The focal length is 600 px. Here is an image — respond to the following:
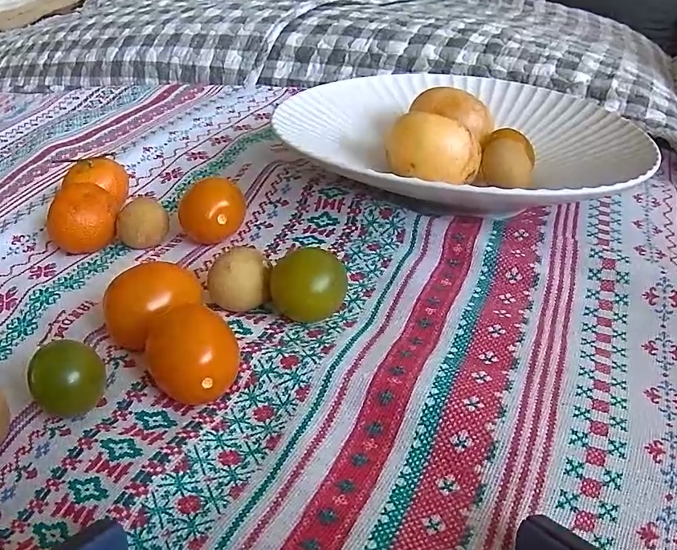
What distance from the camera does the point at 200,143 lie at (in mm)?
402

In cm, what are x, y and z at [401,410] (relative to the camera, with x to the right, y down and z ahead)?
(2.0, 4.2, 18.3)

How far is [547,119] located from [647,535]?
293mm

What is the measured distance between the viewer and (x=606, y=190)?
0.772 ft

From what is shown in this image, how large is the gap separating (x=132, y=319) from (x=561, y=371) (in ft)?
0.501

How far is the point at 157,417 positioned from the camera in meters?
0.187

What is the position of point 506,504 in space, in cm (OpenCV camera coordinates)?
(4.8, 6.3, 15.4)

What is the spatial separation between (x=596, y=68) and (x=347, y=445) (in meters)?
0.388

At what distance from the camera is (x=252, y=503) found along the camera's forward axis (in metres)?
0.155

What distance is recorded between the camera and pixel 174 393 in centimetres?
18.5

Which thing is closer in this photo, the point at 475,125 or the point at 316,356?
the point at 316,356

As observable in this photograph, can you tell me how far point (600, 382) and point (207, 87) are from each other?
0.441 metres

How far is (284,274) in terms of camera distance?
0.225 m

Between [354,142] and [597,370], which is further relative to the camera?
[354,142]

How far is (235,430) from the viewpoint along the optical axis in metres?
0.183

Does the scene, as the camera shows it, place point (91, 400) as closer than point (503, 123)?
Yes

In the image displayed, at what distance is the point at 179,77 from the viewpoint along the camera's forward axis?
1.754ft
